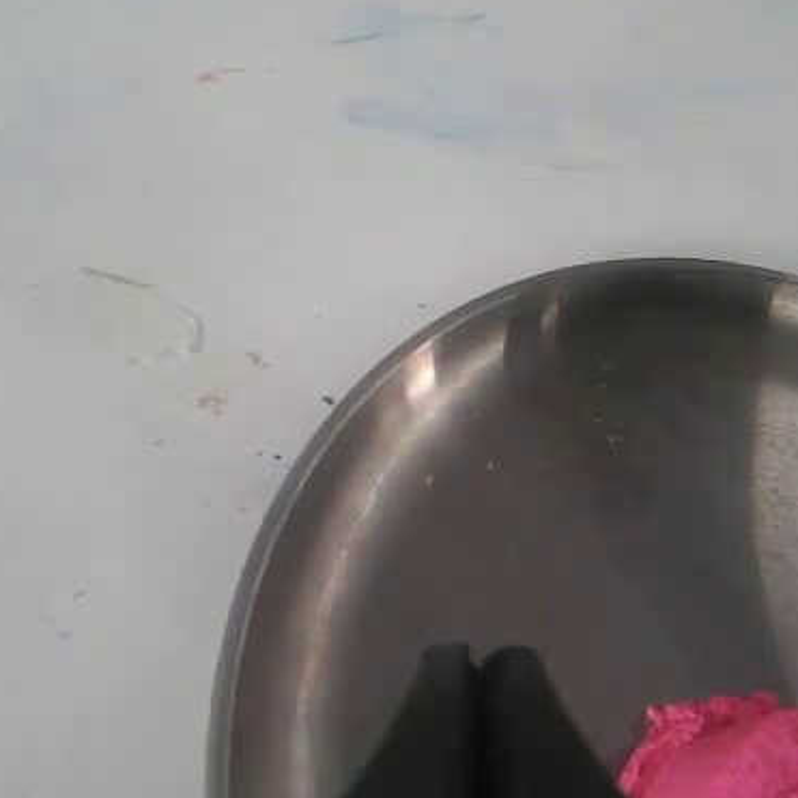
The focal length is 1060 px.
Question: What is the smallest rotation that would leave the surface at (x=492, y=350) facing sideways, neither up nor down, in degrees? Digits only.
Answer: 55

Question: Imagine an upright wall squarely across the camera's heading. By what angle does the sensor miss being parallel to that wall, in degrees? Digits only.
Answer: 54

